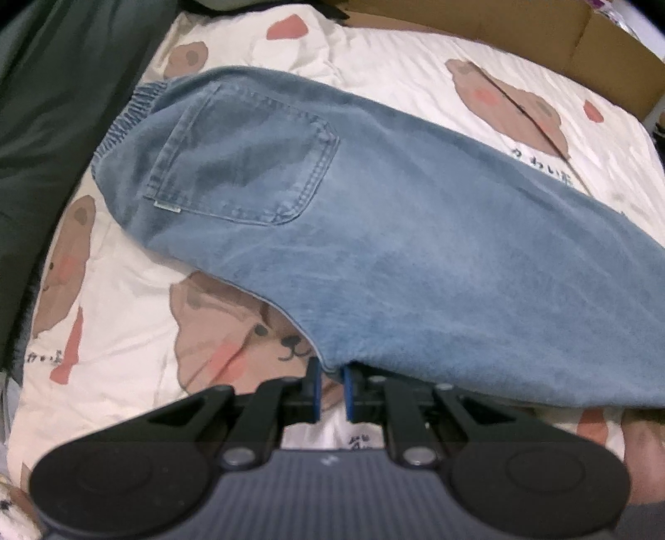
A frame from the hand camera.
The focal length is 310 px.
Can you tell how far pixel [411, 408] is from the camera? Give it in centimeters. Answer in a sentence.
Pixel [411, 408] is at a depth of 8.1 centimeters.

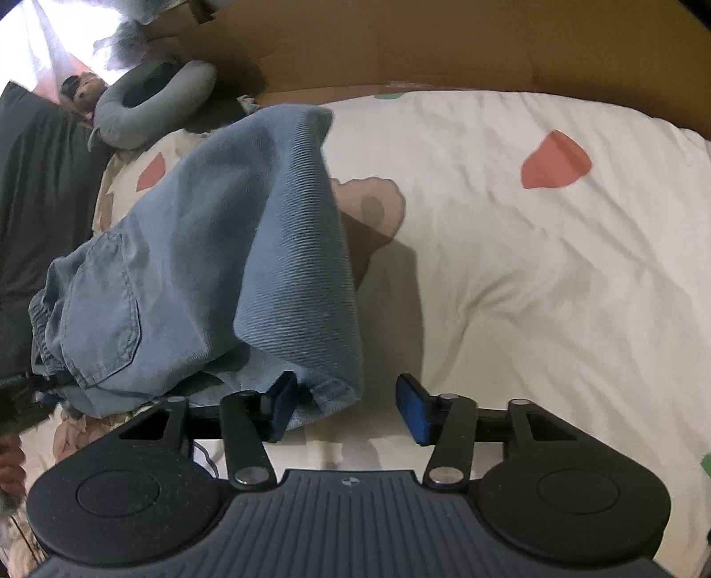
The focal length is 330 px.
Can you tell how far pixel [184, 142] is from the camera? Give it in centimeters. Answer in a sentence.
Pixel [184, 142] is at a depth of 44.6 centimeters.

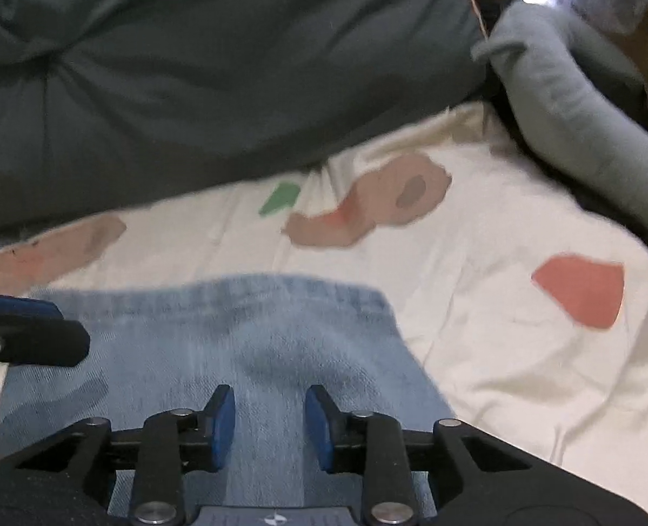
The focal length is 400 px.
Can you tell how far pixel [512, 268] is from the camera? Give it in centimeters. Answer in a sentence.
Pixel [512, 268] is at a depth of 25.6 centimeters.

